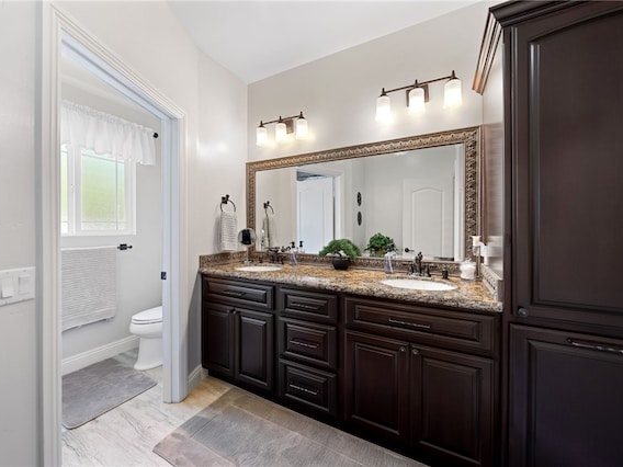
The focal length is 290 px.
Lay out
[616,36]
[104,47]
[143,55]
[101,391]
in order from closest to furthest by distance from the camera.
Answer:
[616,36] < [104,47] < [143,55] < [101,391]

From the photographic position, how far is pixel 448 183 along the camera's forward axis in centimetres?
201

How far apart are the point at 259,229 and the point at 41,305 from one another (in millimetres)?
1885

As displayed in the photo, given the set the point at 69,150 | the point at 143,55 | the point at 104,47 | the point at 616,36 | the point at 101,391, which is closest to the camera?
the point at 616,36

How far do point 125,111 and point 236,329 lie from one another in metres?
2.44

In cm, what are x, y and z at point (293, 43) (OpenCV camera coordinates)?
(-14, -153, 230)

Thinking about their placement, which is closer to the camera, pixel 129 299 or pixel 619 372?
pixel 619 372

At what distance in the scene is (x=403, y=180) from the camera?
2.18m

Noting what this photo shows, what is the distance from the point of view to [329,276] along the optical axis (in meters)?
2.00

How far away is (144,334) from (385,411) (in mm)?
2051

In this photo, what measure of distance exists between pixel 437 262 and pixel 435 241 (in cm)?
15

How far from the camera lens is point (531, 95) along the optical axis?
1.15 meters

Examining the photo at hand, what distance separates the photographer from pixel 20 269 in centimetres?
99

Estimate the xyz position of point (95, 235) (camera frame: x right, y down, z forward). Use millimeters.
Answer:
(-1950, 15, 2632)

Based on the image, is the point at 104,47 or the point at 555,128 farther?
the point at 104,47

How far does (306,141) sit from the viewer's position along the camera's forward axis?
2579mm

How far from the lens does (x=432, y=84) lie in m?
2.01

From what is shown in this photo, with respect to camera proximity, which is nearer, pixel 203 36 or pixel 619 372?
pixel 619 372

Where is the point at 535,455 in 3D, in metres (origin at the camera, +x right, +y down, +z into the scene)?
(0.92, 0.91, 1.15)

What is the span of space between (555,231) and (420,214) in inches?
40.5

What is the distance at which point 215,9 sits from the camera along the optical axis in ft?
6.43

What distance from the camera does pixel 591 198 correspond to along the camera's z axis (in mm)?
1029

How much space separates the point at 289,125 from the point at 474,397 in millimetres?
2407
